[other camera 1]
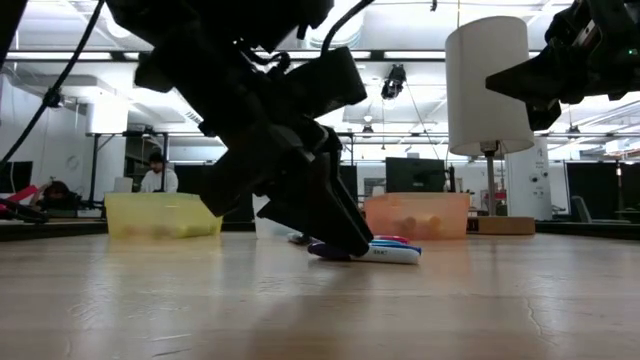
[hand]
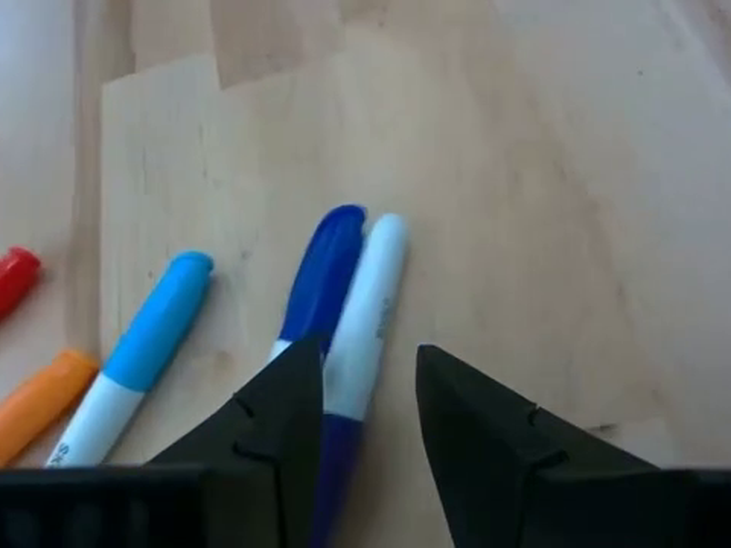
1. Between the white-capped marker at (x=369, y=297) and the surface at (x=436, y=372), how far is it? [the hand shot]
3.2 cm
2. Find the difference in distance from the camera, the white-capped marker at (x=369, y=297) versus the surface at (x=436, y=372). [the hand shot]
2.7 cm
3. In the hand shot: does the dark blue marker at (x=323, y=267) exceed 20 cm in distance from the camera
No
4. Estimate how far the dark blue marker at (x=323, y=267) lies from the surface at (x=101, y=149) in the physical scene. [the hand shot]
9.3 cm
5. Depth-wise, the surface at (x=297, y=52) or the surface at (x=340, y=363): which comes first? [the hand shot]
The surface at (x=340, y=363)
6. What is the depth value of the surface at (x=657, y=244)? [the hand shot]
12.1 cm
